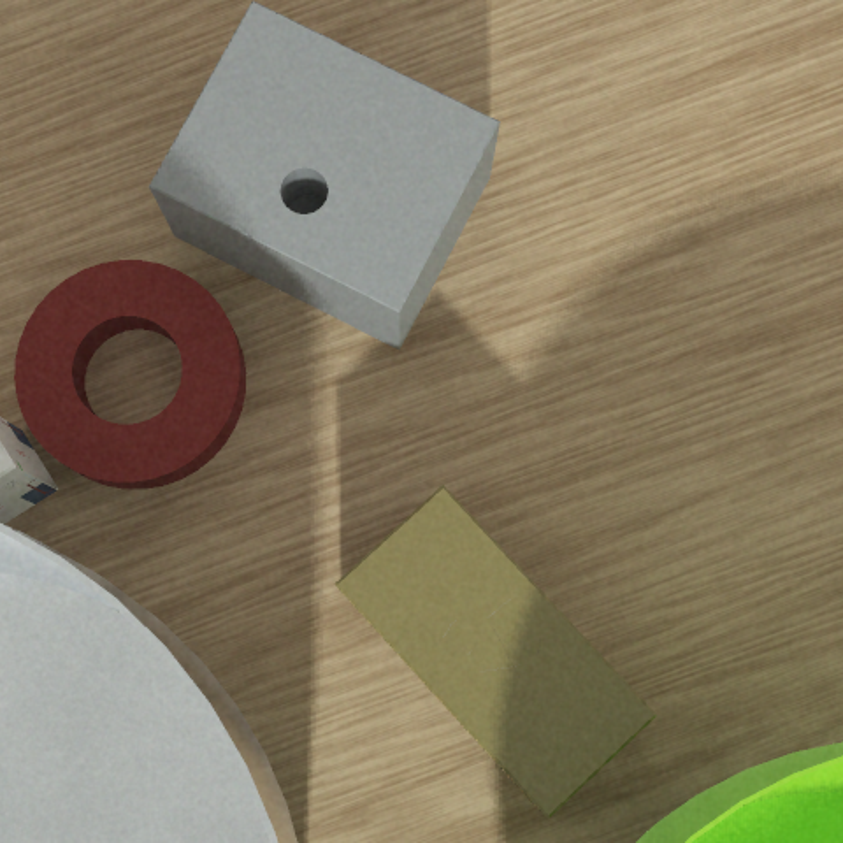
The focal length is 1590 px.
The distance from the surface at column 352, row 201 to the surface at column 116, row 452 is 0.10 m.
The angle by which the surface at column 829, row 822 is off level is 0°.
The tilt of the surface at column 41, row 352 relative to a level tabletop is 0°.
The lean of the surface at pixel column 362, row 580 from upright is 90°.
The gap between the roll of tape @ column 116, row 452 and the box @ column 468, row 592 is 0.06 m.
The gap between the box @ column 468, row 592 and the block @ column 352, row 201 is 0.05 m.
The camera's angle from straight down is 9°.
